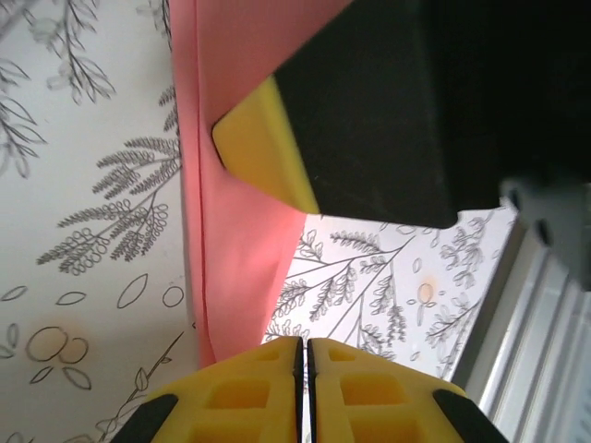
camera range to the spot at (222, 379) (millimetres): 69
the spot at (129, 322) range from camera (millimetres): 101
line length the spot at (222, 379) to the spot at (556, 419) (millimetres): 243
